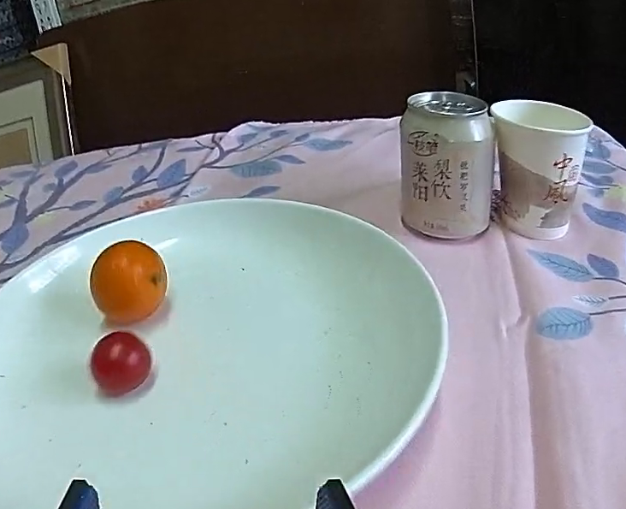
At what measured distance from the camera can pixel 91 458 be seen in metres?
0.208

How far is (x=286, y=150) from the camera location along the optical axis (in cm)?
49.8

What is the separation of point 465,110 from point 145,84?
3.023 ft

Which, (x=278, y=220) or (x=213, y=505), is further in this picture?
(x=278, y=220)

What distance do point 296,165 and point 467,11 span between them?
2.467 ft

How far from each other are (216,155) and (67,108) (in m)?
0.760

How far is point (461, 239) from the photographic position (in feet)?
1.170

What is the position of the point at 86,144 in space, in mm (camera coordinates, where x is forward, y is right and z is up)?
(1132, -510, 275)

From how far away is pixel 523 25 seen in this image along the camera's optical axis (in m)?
0.891

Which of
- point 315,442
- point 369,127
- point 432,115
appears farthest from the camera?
point 369,127

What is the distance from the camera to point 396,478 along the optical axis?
0.203 metres

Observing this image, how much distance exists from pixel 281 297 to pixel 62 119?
98.8 cm

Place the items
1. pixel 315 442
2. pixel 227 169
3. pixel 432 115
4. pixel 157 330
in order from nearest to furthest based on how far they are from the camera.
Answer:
pixel 315 442, pixel 157 330, pixel 432 115, pixel 227 169

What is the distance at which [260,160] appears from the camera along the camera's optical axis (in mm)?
485

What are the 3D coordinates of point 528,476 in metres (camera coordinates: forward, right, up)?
(0.196, 0.096, -0.087)

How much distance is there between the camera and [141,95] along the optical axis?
109.1 centimetres

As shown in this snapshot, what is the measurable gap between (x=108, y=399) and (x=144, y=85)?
99.1 cm

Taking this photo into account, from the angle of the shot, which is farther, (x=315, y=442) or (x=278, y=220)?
(x=278, y=220)

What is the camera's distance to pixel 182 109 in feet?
3.615

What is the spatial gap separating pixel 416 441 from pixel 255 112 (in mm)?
977

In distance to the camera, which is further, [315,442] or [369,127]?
[369,127]

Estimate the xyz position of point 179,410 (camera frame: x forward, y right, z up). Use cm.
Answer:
(23.4, -6.2, -7.3)

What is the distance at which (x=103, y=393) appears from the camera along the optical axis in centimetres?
24.4
